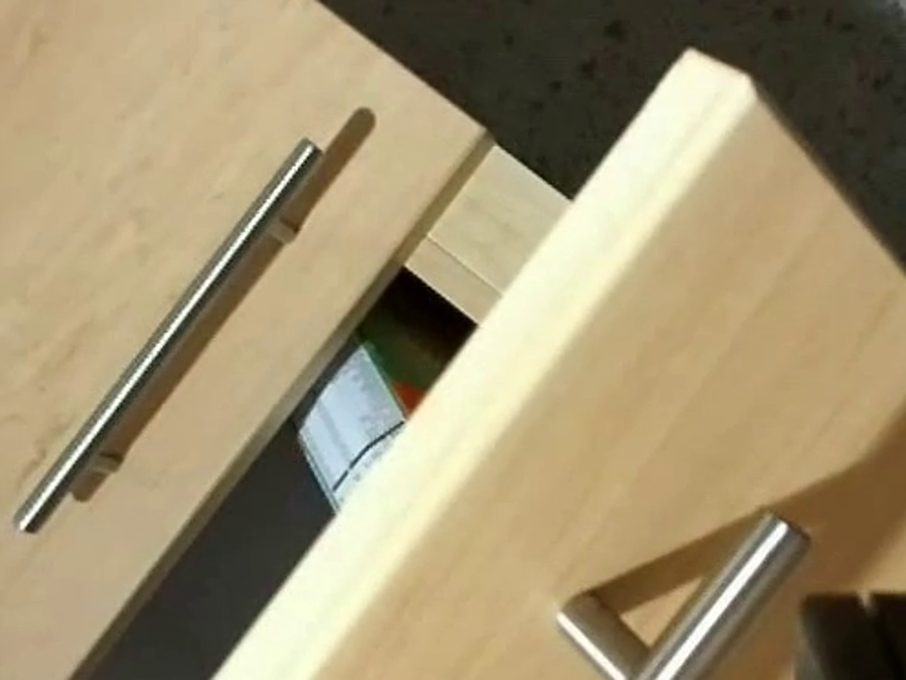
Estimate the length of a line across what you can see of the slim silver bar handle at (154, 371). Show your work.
Actual size ≈ 20.2 cm
Edges: (30, 533), (322, 153)
Apparent size = √((322 − 30)² + (533 − 153)²) = 479 px
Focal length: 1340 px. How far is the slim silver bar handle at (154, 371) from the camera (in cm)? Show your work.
Depth = focal length × actual size / apparent size = 1340 × 20.2 / 479 = 56.5 cm
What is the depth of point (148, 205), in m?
0.582
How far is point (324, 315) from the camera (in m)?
0.579
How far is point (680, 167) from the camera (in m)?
0.210
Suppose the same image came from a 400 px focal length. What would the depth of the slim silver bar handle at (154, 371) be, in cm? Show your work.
Depth = focal length × actual size / apparent size = 400 × 20.2 / 479 = 16.9 cm
